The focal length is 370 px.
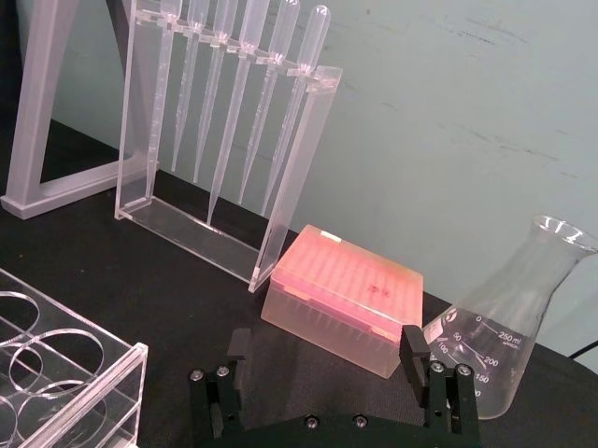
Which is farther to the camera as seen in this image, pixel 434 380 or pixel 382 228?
pixel 382 228

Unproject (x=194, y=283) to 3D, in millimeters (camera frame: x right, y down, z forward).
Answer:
(-85, 48, 303)

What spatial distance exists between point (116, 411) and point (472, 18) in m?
0.629

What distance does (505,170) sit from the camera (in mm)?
617

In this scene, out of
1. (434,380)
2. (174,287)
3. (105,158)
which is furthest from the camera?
(105,158)

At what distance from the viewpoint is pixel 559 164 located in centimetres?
59.1

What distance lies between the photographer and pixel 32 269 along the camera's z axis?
264 millimetres

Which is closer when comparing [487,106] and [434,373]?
[434,373]

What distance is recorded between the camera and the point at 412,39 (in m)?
0.563

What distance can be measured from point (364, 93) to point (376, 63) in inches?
1.95

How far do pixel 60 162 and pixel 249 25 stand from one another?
28.5cm

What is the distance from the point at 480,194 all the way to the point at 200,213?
0.499 m

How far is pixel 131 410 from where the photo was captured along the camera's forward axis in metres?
0.162

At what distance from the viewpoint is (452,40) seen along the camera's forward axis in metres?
0.550

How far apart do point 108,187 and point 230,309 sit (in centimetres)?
19.5

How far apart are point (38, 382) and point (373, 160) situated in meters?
0.585

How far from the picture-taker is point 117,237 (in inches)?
12.64

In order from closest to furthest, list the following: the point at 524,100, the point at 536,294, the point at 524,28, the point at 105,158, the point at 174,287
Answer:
the point at 536,294 < the point at 174,287 < the point at 105,158 < the point at 524,28 < the point at 524,100

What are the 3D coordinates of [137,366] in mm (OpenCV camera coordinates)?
(-65, 58, 148)

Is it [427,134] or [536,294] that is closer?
[536,294]

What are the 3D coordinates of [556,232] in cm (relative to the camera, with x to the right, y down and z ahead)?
(16.1, 0.5, 22.8)

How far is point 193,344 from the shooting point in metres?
0.254

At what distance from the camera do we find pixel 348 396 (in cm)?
25.8
